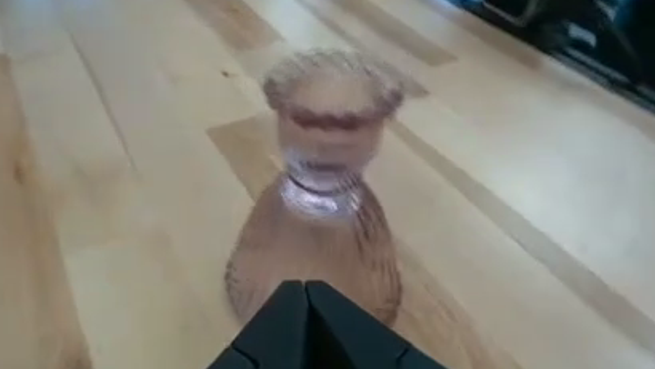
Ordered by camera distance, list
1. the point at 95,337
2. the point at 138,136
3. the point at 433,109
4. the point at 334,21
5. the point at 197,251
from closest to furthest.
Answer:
the point at 95,337, the point at 197,251, the point at 138,136, the point at 433,109, the point at 334,21

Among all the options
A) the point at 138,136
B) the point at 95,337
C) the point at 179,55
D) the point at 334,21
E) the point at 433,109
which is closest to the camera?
the point at 95,337

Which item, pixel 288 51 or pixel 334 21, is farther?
pixel 334 21

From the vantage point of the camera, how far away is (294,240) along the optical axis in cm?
18.2

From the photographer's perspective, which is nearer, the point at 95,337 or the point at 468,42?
the point at 95,337

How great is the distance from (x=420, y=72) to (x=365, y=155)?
208mm

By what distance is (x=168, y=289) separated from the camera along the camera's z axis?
20.7cm

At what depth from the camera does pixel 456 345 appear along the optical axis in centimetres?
20.0

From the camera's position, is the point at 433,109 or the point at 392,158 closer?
the point at 392,158

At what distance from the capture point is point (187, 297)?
0.671 feet

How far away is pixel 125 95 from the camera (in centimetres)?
31.2

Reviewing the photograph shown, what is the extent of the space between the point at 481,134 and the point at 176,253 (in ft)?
0.595

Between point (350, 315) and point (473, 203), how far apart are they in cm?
18.6

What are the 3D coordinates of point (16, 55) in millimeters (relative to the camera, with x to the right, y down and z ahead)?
(-216, -91, 341)

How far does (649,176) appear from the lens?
0.937 ft

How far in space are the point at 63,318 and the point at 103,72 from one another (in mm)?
194

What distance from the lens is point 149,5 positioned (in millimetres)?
412

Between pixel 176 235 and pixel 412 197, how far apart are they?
115 mm

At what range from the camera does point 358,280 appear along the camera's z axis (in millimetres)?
184

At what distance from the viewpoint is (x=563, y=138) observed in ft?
1.002

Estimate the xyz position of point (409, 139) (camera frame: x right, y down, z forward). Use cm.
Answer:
(4.4, -2.4, 29.6)

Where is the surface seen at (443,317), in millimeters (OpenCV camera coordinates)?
(45, 53, 210)

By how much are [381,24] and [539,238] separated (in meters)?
0.220
